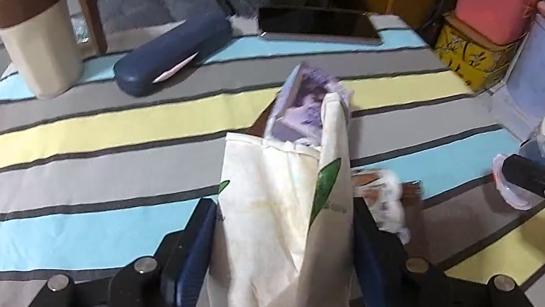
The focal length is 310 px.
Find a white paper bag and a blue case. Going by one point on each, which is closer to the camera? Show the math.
White paper bag: at (279, 270), depth ≈ 9.2 cm
Blue case: at (201, 36), depth ≈ 30.7 cm
Compare the depths: 9.2 < 30.7
Closer to the camera: white paper bag
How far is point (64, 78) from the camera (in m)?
0.259
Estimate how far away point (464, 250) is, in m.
0.180
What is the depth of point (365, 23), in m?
0.389
